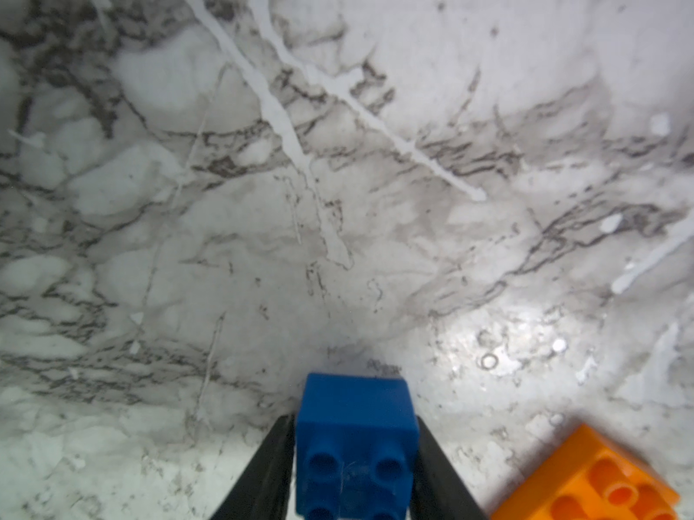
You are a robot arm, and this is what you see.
If I'm looking through this camera, how far away is pixel (x=298, y=101) in cm? Number only.
6.9

Tell me which of the blue brick near (x=357, y=450) and pixel (x=154, y=406) sits nearer to the lens.
blue brick near (x=357, y=450)

what depth is pixel (x=50, y=20) at
Report lengths in cm. Number only.
6.6

Looking at this photo, what's the depth of pixel (x=571, y=26) in cm? Number only.
6.5

What depth would a depth sensor at the camera report for pixel (x=469, y=475) in cm? Number only.
9.7

Give me the range from the camera to pixel (x=354, y=124). Report lengths in cm. Number only.
7.0

Estimate the distance that separates pixel (x=154, y=406) and the blue brick near (x=357, y=450). Report lengths in cm. Number only.
6.9

From this vantage point, how far off is pixel (x=571, y=263) in cm? Number only.
7.8

